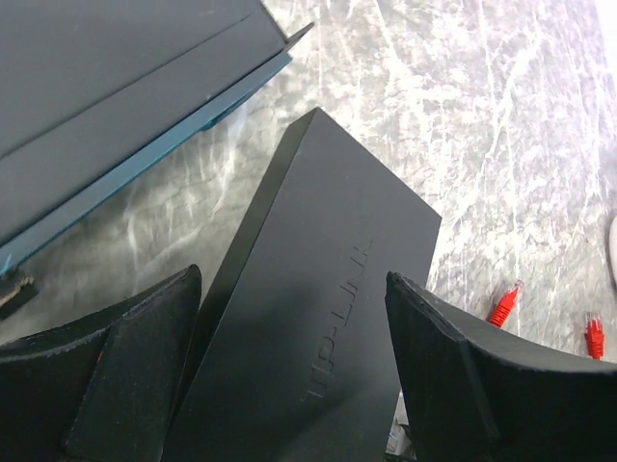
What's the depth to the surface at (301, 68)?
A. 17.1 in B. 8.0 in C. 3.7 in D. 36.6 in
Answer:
B.
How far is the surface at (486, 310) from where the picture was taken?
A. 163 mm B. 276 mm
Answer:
B.
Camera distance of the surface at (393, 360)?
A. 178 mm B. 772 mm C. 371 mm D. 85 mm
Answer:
A.
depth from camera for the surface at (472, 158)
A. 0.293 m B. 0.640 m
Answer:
A.
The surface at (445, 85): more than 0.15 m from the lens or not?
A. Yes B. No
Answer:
A.
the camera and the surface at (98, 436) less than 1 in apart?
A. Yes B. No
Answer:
B.
